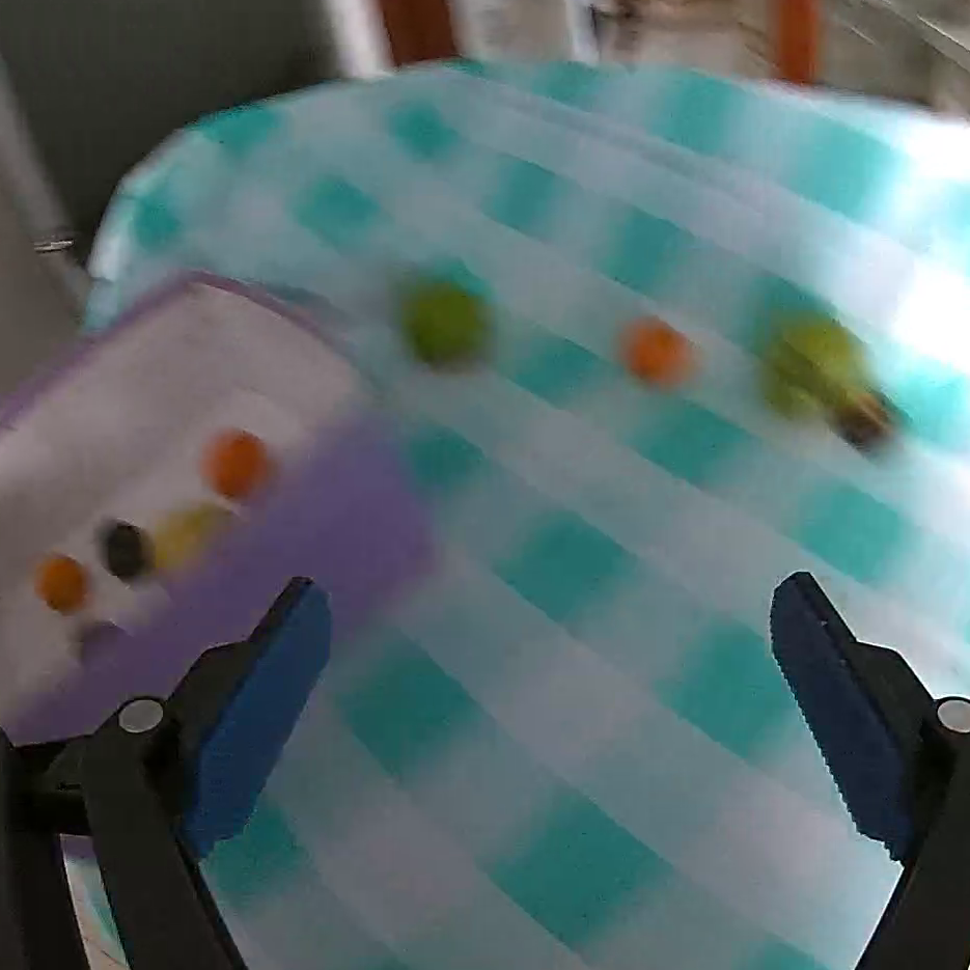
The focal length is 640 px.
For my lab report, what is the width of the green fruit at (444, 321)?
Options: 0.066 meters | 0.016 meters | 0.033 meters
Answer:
0.066 meters
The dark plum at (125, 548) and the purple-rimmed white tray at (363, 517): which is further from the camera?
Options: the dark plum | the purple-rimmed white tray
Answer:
the dark plum
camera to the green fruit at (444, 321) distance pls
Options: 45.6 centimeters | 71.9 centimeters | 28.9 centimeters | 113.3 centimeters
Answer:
45.6 centimeters
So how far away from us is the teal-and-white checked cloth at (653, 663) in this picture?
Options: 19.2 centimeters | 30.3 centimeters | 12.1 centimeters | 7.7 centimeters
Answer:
30.3 centimeters
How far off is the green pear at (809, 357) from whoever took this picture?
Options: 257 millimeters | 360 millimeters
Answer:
360 millimeters
